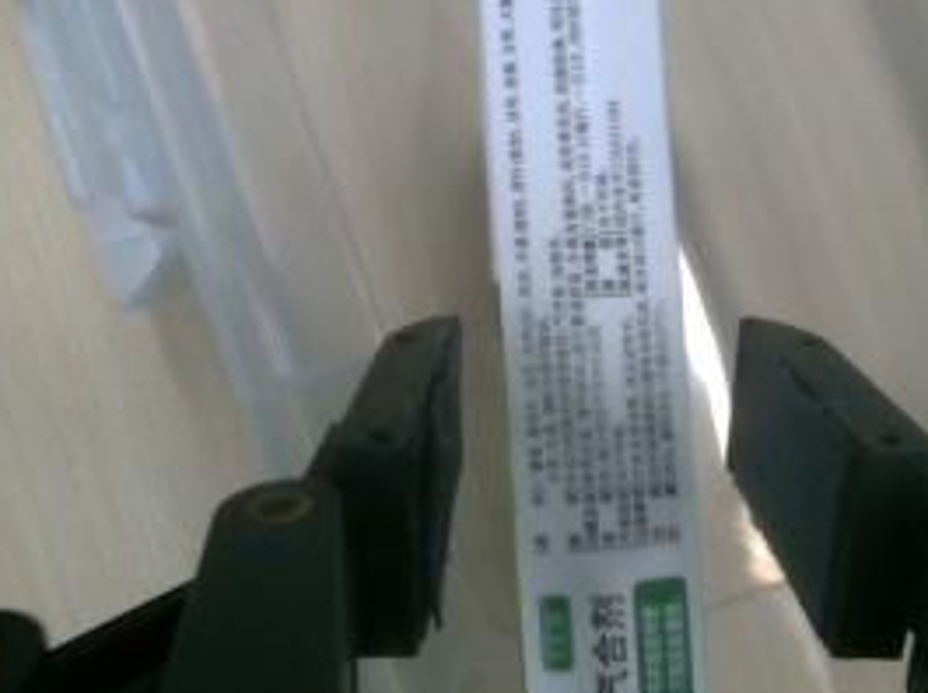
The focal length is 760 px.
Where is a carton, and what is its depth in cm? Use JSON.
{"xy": [583, 236], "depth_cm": 11.1}
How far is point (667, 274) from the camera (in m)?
0.112
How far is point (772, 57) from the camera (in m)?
0.209
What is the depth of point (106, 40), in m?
0.111
